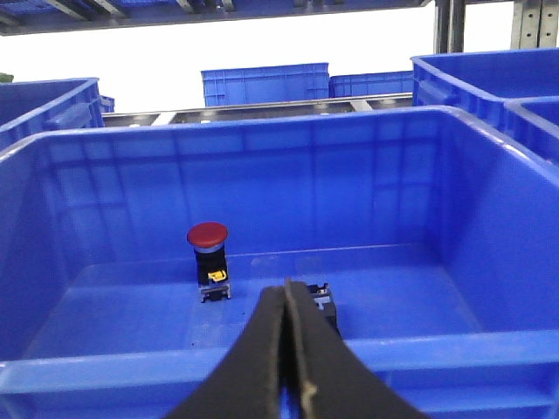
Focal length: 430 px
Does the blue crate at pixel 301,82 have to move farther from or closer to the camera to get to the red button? closer
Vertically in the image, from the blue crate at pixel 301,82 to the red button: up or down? down
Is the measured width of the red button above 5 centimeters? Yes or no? no
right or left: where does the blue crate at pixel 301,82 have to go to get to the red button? left
